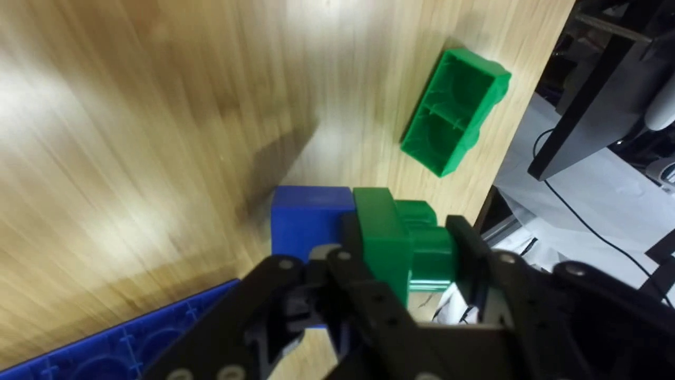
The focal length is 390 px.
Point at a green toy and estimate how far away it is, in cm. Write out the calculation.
Position in the image: (467, 87)
Opposite edges: (428, 169), (481, 58)
Span in pixels = √((481 − 428)² + (169 − 58)²) = 123 px
Actual span ≈ 6.3 cm
Distance = focal length × actual span ÷ span in pixels = 390 × 6.3 ÷ 123 = 20.0 cm
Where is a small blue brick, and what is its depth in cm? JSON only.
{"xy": [310, 207], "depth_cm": 16.2}
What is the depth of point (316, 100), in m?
0.161
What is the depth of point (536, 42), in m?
0.241
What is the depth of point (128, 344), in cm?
17.4
